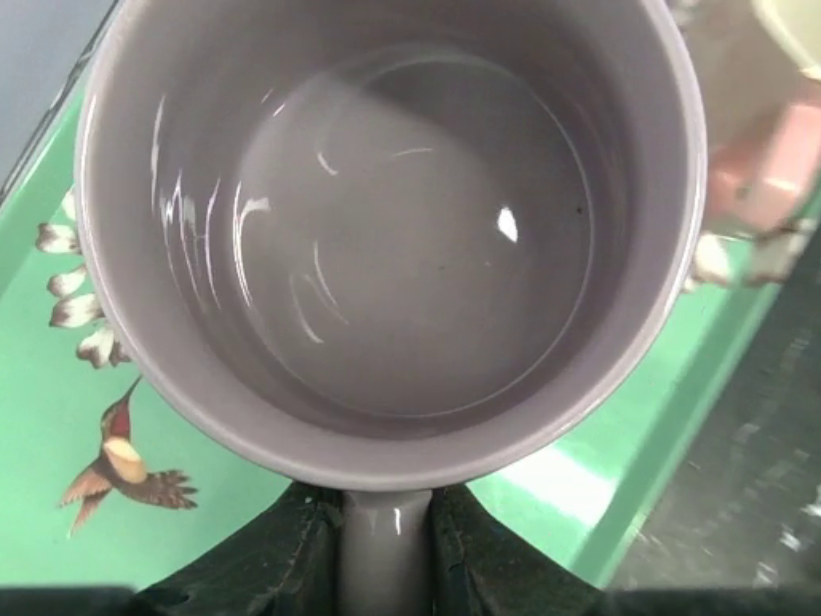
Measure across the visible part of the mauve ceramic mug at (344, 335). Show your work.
Physical size ≈ 7.5 cm
Edge pixels: (120, 335), (654, 335)
Size in the image = 654 - 120 = 534 px
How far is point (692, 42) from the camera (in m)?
0.243
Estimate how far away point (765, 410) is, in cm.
30.6
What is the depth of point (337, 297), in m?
0.133
